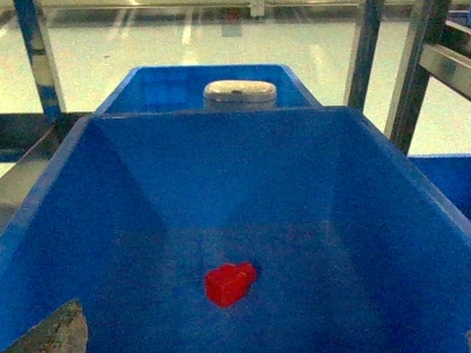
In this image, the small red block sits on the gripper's left.
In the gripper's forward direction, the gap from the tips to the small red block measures 32.9 cm.
